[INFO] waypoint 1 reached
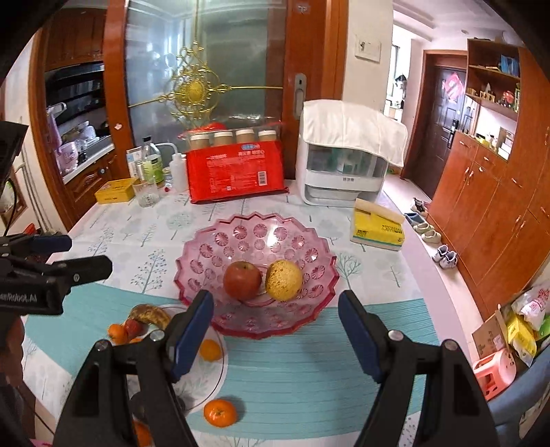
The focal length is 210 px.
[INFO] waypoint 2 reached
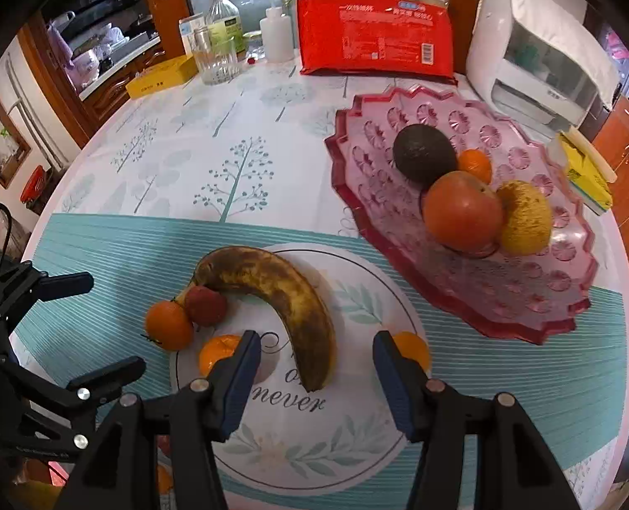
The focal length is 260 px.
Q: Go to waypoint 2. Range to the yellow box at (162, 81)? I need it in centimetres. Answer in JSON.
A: {"estimate_cm": 39.9}
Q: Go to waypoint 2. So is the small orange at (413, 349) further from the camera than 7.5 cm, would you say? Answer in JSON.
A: {"estimate": true}
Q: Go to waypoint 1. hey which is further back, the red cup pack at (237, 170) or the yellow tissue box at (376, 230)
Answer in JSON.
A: {"estimate": "red cup pack"}
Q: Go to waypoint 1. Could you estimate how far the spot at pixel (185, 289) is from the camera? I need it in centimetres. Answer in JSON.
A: {"estimate_cm": 30.3}
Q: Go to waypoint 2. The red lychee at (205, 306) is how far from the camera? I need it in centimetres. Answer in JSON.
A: {"estimate_cm": 16.7}
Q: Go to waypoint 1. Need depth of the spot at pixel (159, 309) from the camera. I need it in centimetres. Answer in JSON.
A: {"estimate_cm": 30.8}
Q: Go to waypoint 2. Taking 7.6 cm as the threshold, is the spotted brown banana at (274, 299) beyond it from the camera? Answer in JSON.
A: {"estimate": true}
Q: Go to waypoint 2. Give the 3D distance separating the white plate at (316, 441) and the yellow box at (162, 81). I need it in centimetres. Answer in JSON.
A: {"estimate_cm": 68.3}
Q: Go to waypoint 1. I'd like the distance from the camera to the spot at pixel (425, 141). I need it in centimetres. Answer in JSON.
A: {"estimate_cm": 230.3}
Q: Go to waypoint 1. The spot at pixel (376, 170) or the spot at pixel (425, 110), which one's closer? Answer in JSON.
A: {"estimate": "spot at pixel (376, 170)"}
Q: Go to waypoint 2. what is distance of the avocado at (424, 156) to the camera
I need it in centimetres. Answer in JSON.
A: {"estimate_cm": 19.1}
